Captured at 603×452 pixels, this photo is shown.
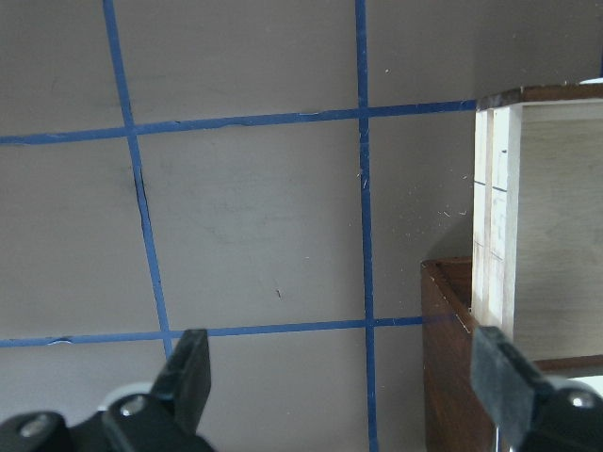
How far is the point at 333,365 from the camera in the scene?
1.714 feet

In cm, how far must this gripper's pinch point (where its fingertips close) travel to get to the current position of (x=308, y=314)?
35.1

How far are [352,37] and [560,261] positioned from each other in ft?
0.894

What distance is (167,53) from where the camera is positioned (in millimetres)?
427

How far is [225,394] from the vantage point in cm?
53.5

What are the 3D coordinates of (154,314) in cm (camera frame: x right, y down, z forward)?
(-17.7, 10.3, 50.6)

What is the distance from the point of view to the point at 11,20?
16.52 inches

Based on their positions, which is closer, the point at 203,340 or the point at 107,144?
the point at 203,340

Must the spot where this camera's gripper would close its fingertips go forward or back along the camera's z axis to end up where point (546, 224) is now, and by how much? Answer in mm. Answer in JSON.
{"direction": "forward", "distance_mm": 189}

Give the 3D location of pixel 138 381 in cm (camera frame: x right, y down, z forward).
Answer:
(-20.7, 19.0, 53.2)

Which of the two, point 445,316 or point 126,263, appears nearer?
point 445,316

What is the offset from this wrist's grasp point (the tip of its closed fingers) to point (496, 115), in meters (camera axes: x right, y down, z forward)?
(0.117, -0.114, 0.144)

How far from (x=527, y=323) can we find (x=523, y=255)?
2.33 inches

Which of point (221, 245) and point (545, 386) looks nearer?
point (545, 386)

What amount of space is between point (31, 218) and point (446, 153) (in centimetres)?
44.6

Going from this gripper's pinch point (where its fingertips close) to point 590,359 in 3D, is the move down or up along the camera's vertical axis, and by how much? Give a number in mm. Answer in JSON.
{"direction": "down", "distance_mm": 54}

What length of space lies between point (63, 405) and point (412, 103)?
542 mm

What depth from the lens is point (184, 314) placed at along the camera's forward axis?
506mm

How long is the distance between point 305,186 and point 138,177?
0.574 ft

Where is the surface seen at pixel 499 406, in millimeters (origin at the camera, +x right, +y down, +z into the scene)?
(52, 50, 120)

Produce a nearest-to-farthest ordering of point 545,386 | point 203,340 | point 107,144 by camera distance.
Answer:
point 545,386 < point 203,340 < point 107,144

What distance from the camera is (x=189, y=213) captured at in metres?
0.472

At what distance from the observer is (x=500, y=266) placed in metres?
0.311

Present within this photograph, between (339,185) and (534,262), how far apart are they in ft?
0.649

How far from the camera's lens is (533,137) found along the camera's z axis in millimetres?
335

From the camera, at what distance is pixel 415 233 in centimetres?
47.6

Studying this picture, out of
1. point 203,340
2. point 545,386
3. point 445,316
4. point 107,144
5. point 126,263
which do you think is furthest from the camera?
point 126,263
